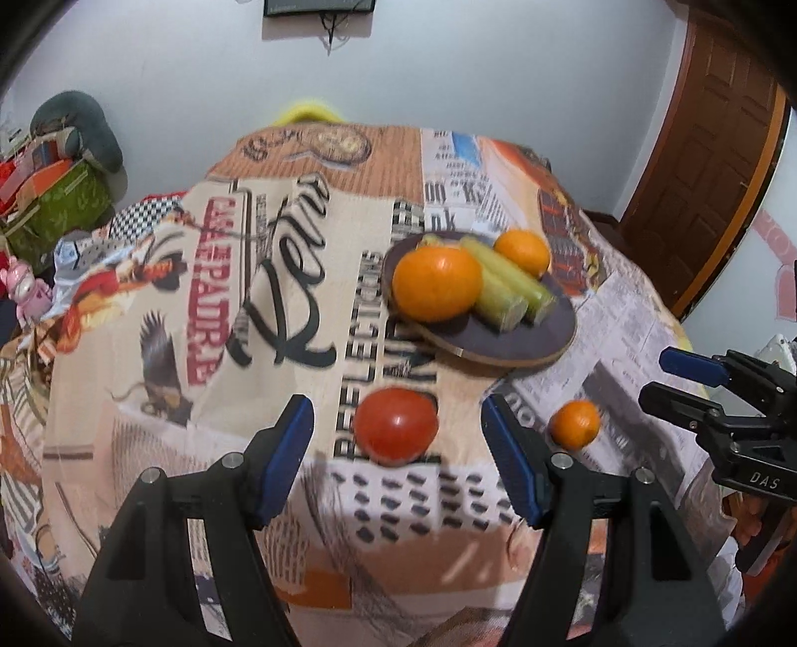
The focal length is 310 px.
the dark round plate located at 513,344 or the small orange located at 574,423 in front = small orange
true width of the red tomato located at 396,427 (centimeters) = 4.8
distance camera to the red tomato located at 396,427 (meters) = 0.160
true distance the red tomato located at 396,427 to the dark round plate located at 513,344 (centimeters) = 13.6
